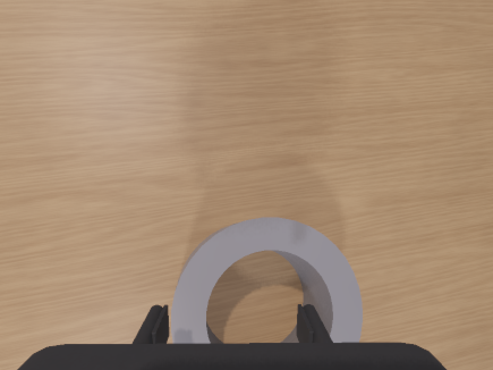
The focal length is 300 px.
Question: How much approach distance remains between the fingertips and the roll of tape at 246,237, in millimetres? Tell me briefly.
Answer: Approx. 45 millimeters.

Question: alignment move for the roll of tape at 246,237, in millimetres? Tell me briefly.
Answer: Adjust 8 millimeters to the right and 25 millimeters up.

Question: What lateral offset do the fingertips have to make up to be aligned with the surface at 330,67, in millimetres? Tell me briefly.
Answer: Should be 79 millimeters to the right.

